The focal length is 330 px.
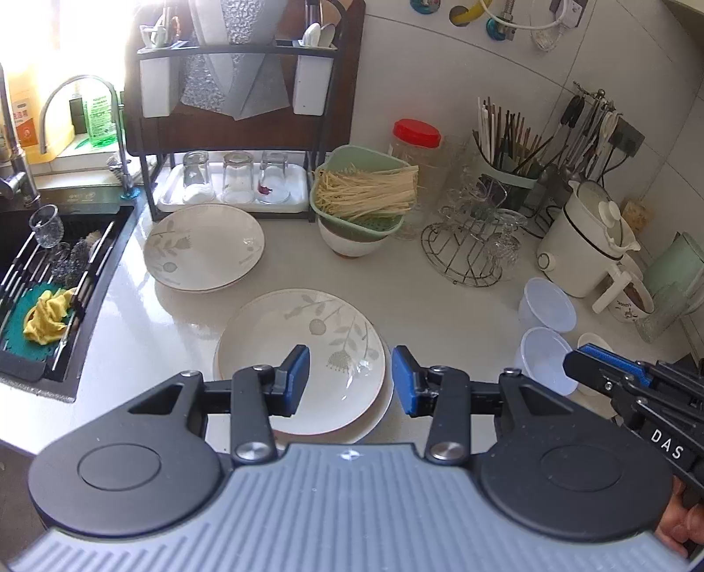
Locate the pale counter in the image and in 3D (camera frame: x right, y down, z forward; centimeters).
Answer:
[440,308], at (13.7, 4.9, 49.4)

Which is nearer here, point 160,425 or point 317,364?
point 160,425

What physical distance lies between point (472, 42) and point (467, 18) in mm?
57

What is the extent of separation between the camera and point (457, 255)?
0.588 metres

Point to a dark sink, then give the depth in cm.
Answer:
(101, 282), 39.0 cm

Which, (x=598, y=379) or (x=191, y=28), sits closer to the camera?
(x=598, y=379)

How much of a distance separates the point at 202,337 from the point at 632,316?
83.2cm

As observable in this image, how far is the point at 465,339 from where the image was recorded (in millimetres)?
464

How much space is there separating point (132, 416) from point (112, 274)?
463mm

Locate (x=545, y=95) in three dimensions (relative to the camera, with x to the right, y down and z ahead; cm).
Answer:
(44.1, -41.1, 56.8)

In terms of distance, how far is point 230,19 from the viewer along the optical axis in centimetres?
30.0

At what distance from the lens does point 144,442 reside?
0.177 feet

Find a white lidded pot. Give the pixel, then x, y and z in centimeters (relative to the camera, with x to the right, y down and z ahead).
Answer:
[585,247], at (44.8, -5.7, 51.3)

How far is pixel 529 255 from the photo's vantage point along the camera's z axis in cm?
65.3

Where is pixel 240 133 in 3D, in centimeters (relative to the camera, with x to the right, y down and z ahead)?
(-18.5, -23.8, 49.1)

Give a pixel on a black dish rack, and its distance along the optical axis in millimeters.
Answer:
(242,49), 331 millimeters

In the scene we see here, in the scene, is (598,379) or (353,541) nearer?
(353,541)

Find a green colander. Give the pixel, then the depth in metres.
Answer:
[350,156], 0.490 metres

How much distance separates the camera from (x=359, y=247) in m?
0.469

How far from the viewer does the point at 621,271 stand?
1.614ft

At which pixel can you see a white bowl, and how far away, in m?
(352,249), 0.478 m

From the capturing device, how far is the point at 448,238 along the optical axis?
0.616 meters

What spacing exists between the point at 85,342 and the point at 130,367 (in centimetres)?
8.6
